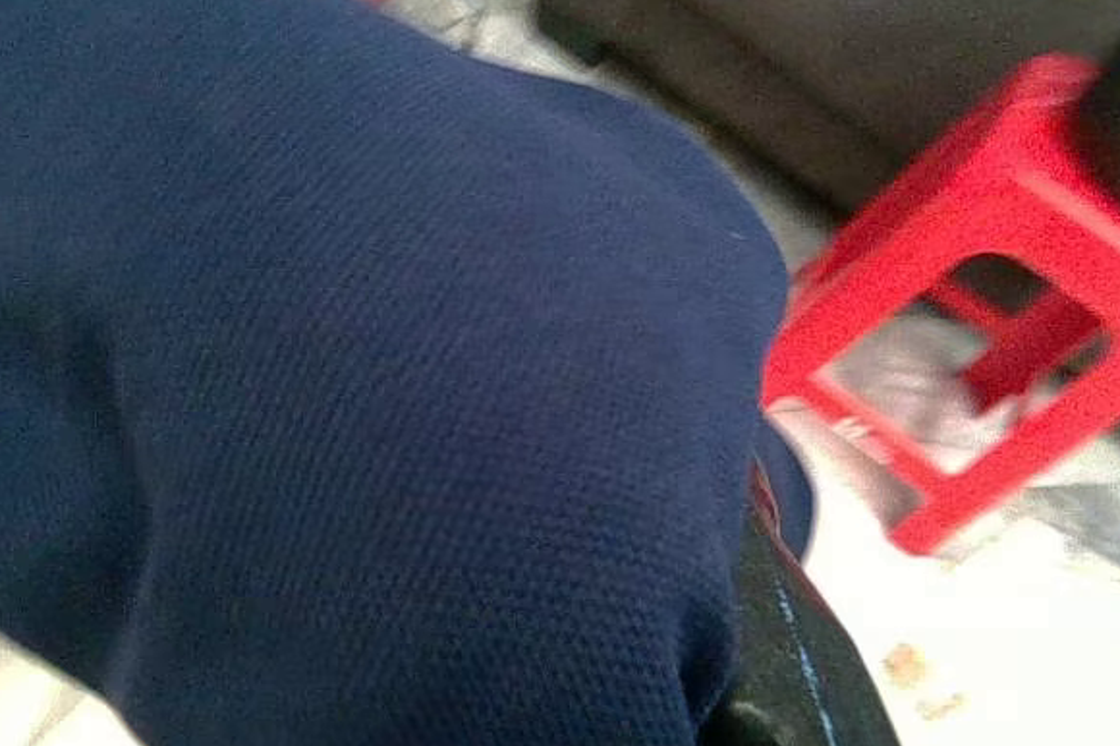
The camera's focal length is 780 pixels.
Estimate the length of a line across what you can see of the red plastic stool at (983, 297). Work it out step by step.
Real size ≈ 31.8 cm
Opposite edges: (888, 189), (1100, 430)
Size in the image = √((1100 − 888)² + (430 − 189)²) = 321 px
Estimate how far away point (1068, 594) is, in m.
0.938
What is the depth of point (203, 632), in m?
0.064
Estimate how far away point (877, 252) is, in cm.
77.3
